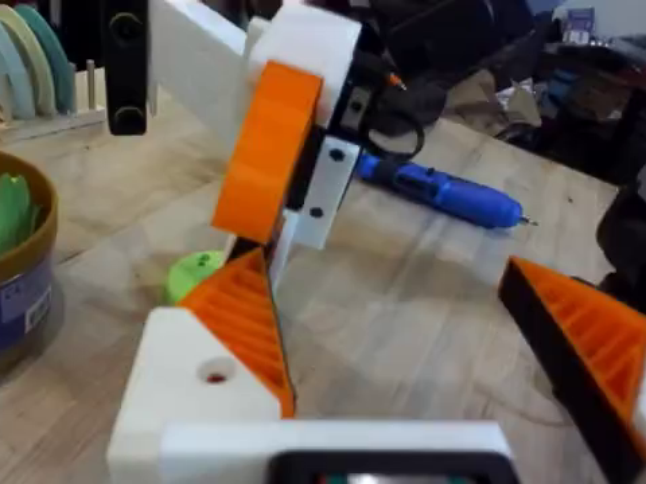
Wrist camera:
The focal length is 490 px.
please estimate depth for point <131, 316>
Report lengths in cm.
35.5
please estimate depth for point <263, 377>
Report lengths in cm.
10.7
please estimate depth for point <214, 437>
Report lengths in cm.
8.7
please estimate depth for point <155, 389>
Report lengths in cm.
9.9
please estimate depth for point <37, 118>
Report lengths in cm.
52.5
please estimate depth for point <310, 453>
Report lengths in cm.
8.4
